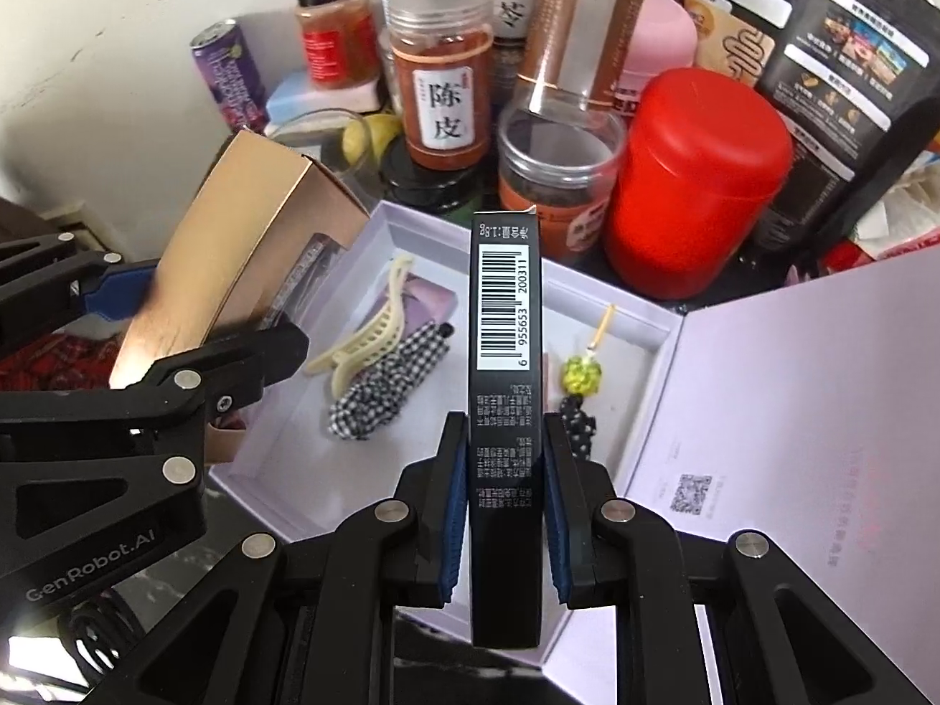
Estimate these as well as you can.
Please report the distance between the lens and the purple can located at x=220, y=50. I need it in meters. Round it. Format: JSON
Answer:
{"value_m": 0.31}
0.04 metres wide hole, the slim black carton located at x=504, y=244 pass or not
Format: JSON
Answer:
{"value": true}
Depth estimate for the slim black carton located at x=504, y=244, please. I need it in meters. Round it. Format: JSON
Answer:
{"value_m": 0.11}
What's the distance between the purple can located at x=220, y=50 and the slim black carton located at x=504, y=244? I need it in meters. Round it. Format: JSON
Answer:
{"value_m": 0.41}
